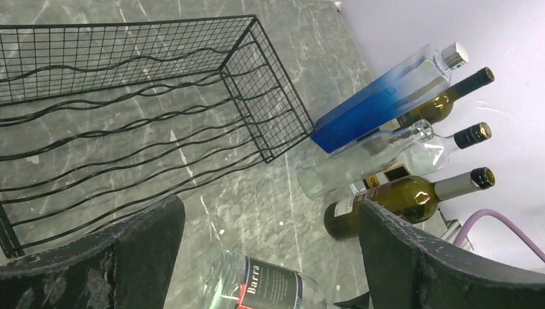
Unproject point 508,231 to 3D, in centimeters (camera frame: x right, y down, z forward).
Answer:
(59.5, 19.2, 77.8)

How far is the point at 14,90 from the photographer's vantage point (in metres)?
0.414

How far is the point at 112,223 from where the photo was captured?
0.417 m

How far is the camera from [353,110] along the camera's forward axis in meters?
0.577

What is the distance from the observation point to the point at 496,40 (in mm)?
702

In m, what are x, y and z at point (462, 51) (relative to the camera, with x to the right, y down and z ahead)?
(0.271, -0.147, 0.451)

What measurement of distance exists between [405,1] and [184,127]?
669mm

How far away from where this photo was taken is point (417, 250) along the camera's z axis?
0.085 m

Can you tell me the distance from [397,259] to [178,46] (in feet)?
1.859

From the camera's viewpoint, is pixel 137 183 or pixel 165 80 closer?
pixel 137 183

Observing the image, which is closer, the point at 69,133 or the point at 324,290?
the point at 69,133

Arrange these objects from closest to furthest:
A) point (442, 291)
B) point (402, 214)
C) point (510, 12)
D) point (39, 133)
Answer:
point (442, 291), point (39, 133), point (402, 214), point (510, 12)

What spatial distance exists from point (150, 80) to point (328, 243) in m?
0.420

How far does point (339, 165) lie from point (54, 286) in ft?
1.631

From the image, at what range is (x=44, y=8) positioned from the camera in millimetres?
474

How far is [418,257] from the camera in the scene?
0.083 m

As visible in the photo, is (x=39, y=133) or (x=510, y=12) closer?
(x=39, y=133)

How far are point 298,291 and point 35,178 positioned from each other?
0.351 meters

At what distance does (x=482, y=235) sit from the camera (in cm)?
83.2

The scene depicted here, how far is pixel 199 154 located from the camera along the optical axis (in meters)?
0.522

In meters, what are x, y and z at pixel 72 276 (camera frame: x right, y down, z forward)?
(-0.042, 0.026, 0.068)

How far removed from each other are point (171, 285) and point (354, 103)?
420 millimetres

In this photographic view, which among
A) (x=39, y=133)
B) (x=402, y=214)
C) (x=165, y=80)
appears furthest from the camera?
(x=165, y=80)
